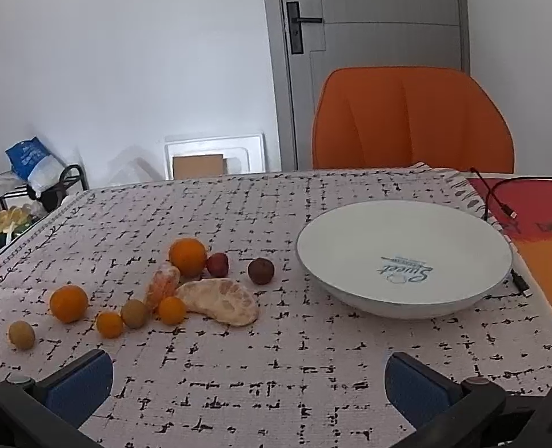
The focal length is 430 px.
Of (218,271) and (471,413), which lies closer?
(471,413)

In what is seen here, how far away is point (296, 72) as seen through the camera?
179.4 cm

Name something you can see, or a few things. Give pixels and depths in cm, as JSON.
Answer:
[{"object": "white bowl", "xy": [347, 240], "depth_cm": 44.8}]

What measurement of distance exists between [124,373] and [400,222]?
0.325m

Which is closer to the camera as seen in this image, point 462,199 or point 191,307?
point 191,307

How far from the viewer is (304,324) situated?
0.349m

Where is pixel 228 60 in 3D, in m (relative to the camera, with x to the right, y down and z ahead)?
(-0.203, -0.728, 1.797)

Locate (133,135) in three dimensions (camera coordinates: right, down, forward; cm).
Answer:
(-68.5, -43.7, 196.6)

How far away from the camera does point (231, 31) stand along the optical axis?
1.741m

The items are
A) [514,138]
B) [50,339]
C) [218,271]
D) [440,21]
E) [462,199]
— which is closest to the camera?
[50,339]

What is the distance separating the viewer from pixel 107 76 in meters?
1.849

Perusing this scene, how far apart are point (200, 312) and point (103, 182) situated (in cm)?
191.4

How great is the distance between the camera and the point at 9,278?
1.492 ft

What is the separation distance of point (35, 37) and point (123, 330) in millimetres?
2046

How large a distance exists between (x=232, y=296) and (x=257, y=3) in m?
1.666

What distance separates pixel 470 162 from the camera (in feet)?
2.959

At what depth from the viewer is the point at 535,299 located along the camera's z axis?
0.337m

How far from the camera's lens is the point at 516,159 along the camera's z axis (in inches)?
54.10
